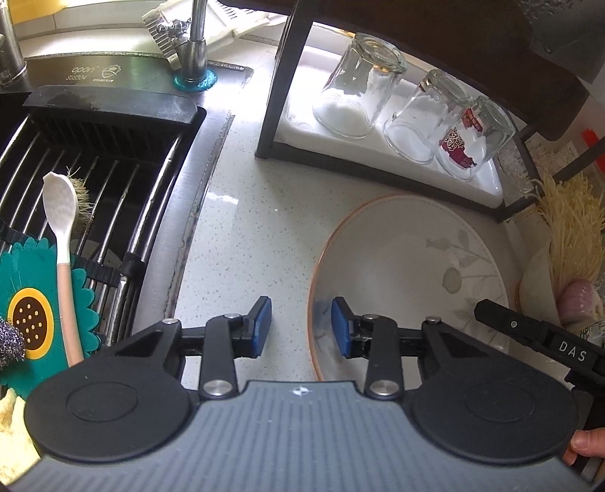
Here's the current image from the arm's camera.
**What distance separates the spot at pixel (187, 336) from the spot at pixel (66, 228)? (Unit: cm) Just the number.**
21.3

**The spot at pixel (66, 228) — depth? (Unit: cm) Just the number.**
19.6

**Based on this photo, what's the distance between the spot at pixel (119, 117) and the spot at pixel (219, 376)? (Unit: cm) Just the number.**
24.7

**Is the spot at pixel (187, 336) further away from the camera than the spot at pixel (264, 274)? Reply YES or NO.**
NO.

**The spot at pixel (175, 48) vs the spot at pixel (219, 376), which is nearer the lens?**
spot at pixel (219, 376)

